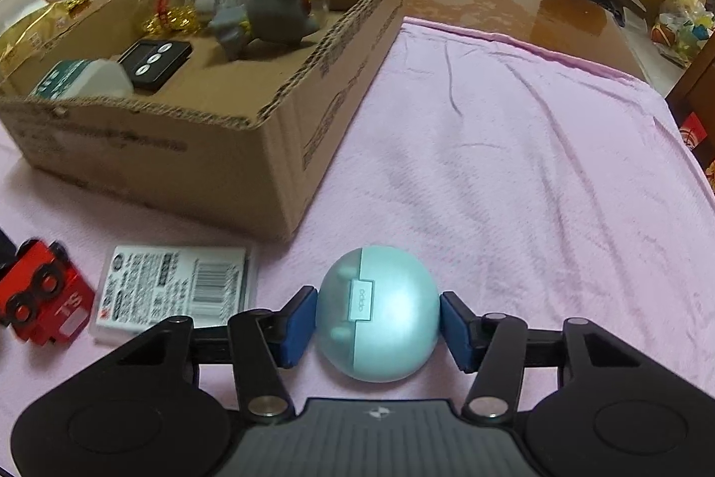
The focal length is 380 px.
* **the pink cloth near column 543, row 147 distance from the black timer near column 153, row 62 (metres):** 0.29
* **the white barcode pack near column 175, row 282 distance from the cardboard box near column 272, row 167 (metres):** 0.08
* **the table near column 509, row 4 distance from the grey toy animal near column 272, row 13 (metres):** 0.30
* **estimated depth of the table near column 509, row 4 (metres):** 0.38
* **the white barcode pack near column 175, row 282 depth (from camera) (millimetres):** 153
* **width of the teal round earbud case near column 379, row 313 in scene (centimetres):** 4
